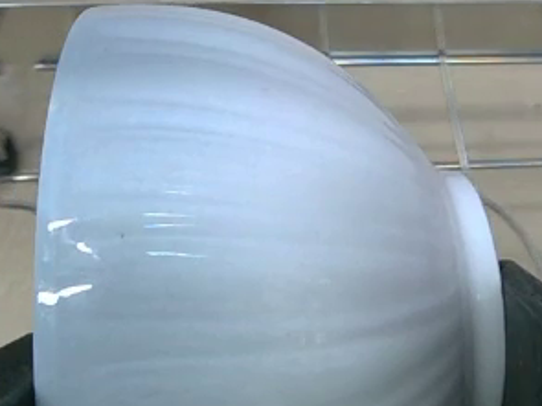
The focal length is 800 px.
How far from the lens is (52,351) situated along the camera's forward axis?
0.304ft

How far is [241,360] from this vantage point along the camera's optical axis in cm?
9.6

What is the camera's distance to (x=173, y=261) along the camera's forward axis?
0.097m

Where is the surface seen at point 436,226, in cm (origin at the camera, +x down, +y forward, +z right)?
(0.4, 11.9, 2.5)

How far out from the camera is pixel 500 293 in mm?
127

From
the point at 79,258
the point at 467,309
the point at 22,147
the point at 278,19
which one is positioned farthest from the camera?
the point at 22,147

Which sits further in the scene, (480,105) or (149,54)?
(480,105)

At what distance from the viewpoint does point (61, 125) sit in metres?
0.103

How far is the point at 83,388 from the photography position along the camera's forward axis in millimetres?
92

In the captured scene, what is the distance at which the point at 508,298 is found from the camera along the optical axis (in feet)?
0.410

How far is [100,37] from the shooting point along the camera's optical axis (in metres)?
0.117

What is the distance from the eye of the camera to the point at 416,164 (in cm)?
12.4

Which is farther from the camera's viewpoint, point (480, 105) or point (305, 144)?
point (480, 105)

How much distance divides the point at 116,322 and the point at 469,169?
216mm

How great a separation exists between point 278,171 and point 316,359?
0.082ft

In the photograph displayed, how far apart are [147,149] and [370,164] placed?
0.032m

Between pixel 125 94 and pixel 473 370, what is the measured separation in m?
0.065

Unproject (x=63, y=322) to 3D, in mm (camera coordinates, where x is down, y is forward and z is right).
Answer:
(14, 93, -24)

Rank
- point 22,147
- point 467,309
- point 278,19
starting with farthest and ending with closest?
point 22,147, point 278,19, point 467,309

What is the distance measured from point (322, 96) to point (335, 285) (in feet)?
0.105

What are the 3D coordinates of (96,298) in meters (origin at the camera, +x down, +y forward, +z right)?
(0.011, 0.094, -0.020)

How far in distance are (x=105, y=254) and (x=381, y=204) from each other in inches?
1.53

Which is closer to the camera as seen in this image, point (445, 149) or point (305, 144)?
point (305, 144)
